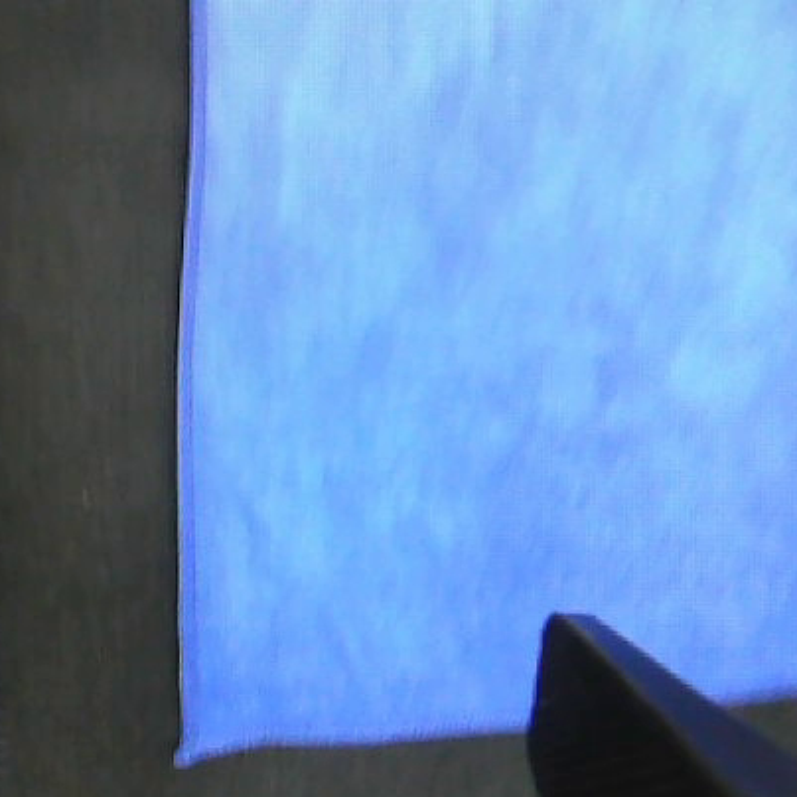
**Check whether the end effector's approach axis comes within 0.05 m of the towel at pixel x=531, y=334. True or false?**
False

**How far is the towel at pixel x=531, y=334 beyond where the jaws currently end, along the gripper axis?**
About 9.6 in along the axis.

